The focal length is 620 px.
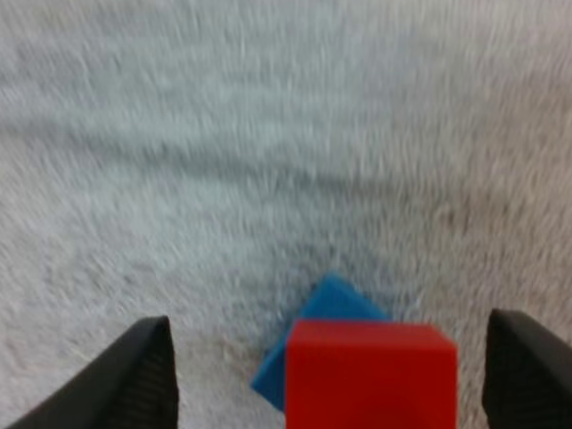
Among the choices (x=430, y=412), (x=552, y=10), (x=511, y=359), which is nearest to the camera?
(x=511, y=359)

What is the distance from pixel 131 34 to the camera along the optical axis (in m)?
0.225

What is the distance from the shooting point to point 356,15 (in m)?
0.220

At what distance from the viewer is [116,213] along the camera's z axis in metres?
0.225

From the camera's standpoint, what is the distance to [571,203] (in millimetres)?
215

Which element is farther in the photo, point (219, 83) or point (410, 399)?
point (219, 83)

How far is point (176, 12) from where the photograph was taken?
224 millimetres

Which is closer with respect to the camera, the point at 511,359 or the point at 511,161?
the point at 511,359

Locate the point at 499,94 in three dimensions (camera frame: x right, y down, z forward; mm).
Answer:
(74, -41, 217)

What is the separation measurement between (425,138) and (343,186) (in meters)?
0.033

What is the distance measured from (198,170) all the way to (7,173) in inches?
2.71

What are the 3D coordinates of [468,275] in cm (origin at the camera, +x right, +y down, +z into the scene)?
(6.4, 2.1, 21.6)

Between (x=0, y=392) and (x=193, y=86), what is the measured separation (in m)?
0.130

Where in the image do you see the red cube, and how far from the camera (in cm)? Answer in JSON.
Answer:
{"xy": [371, 391], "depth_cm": 13.0}

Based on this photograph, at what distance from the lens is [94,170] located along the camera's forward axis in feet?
0.741

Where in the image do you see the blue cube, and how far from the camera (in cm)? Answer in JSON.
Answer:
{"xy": [323, 303], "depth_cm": 18.3}

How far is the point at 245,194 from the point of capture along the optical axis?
8.75 inches

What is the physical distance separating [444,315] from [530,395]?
123mm

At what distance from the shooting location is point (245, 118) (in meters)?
0.223
